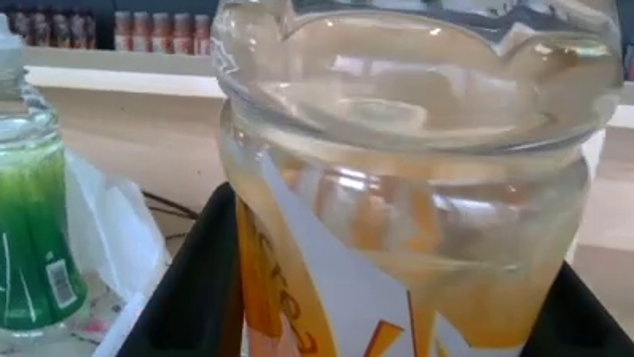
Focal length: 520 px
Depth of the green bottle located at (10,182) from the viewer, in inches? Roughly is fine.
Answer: 14 inches
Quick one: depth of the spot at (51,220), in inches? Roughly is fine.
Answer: 15 inches
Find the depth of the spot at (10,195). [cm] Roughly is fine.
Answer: 35 centimetres
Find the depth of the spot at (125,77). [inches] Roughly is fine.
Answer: 19 inches
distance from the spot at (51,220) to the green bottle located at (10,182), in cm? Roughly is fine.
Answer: 4 centimetres
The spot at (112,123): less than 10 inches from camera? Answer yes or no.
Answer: No
